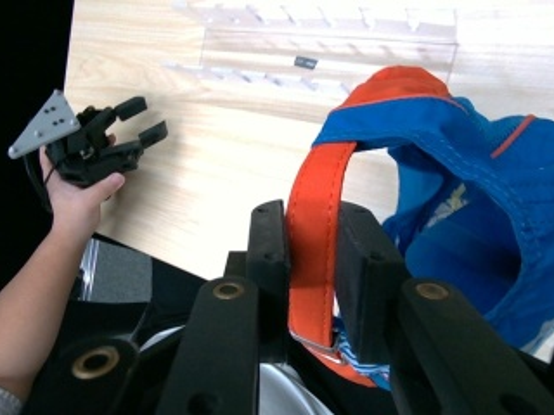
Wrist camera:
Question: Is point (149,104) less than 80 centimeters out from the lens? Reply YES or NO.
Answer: YES

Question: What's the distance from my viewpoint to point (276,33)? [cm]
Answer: 42.1 centimeters

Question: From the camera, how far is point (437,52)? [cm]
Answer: 34.8 centimeters

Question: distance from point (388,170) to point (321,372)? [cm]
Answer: 26.9 centimeters

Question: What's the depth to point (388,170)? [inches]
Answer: 14.6 inches

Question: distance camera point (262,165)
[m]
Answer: 0.440 meters

